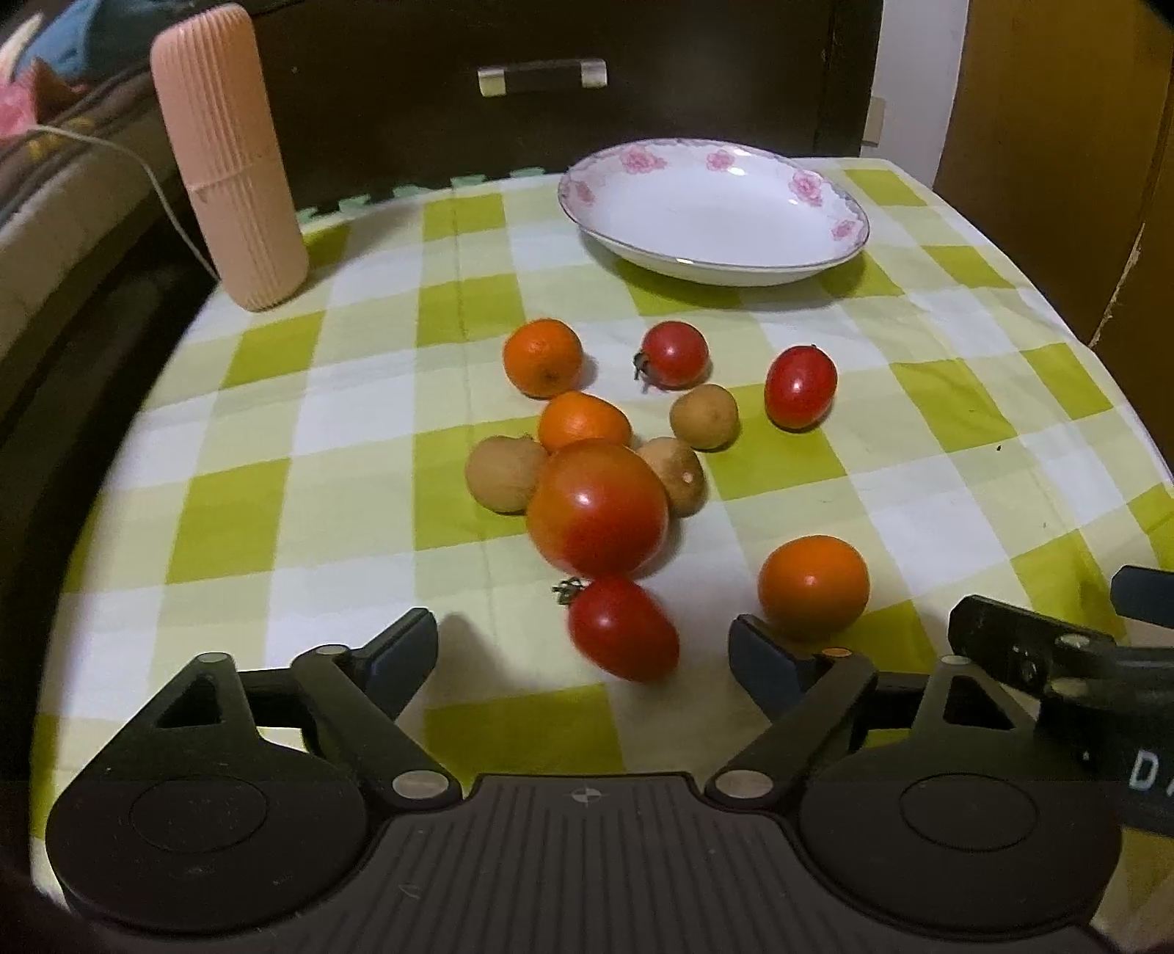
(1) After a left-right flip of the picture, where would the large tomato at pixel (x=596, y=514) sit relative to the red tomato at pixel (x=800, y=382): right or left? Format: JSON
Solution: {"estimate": "right"}
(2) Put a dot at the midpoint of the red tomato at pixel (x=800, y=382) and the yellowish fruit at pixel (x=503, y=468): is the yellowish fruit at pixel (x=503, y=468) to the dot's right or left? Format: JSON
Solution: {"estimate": "left"}
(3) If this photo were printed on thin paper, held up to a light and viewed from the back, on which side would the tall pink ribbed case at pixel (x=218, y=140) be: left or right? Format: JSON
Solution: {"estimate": "right"}
